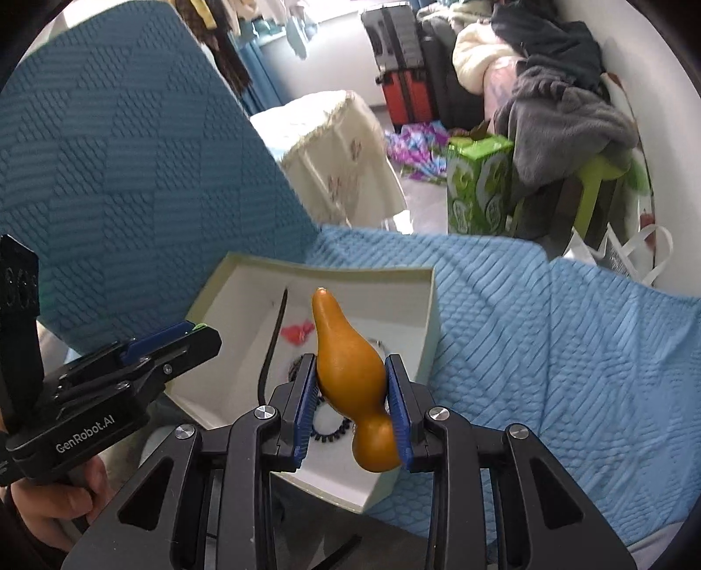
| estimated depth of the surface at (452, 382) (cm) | 24.3 |
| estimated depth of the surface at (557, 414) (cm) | 18.1 |
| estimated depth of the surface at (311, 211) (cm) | 48.0 |
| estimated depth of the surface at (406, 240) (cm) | 37.2 |
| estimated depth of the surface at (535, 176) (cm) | 46.7 |
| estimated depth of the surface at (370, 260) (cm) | 37.1 |
